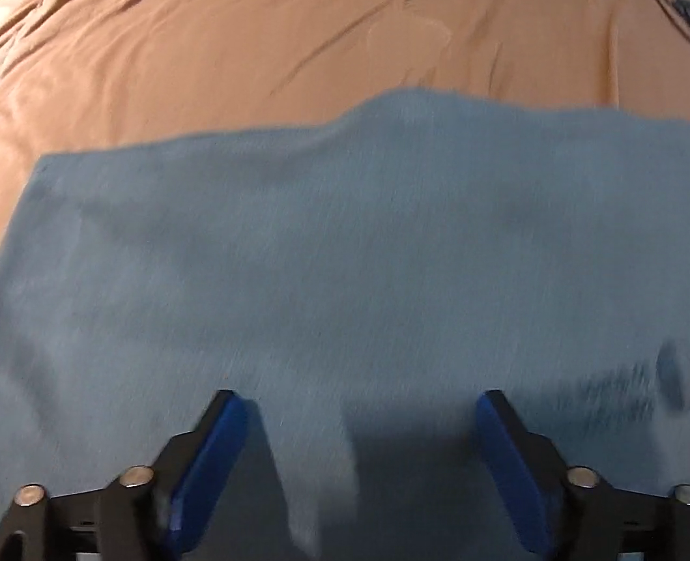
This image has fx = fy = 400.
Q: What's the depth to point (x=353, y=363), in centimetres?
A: 13.4 centimetres, roughly.
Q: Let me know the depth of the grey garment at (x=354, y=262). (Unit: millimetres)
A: The grey garment at (x=354, y=262) sits about 151 millimetres away.
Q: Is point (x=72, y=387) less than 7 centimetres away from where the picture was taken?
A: no
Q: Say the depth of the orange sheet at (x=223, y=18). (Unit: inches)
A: The orange sheet at (x=223, y=18) sits about 9.1 inches away.
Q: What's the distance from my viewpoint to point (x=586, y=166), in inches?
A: Maybe 6.7 inches.
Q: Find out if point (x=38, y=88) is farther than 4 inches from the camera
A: yes
